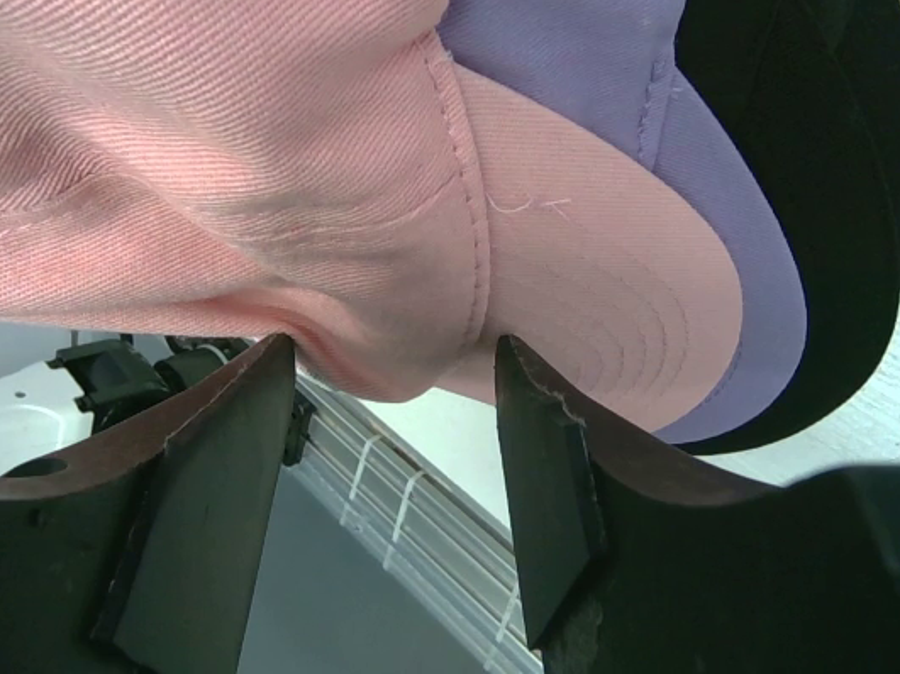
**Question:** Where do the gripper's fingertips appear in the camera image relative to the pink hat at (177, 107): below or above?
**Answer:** Below

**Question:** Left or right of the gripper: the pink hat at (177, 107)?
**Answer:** Left

